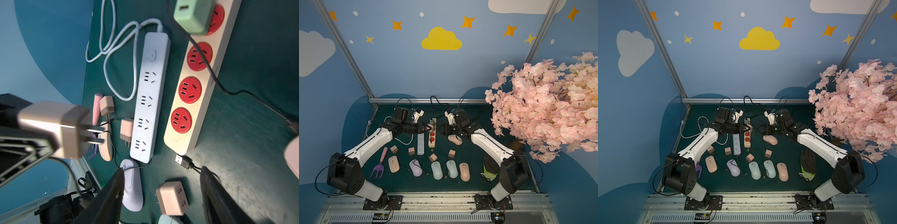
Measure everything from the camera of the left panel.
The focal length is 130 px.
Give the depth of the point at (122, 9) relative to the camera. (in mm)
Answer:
roughly 337 mm
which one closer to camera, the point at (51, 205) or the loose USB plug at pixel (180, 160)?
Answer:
the loose USB plug at pixel (180, 160)
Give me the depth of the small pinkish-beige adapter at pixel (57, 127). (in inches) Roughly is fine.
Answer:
roughly 4 in
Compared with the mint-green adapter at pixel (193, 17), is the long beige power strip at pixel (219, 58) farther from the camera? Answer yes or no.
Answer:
yes
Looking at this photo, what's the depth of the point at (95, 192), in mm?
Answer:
roughly 456 mm
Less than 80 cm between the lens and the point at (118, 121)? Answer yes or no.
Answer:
yes
